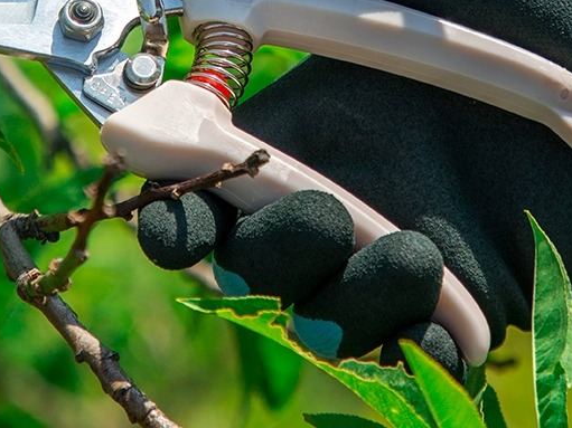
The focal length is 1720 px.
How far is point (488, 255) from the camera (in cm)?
43.7
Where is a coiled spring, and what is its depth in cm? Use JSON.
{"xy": [222, 60], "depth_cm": 43.4}
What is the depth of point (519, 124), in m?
0.445
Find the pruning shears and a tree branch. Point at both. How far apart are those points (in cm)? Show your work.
Pruning shears: pixel (223, 66), depth ≈ 43.4 cm
Tree branch: pixel (138, 202), depth ≈ 40.0 cm
Difference in the image plane ≈ 3.6 cm
Depth difference = 43.4 - 40.0 = 3.4 cm
Straight-line distance = √(difference in the image plane² + depth difference²) = √(3.6² + 3.4²) = 5.0 cm
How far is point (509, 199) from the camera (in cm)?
44.2
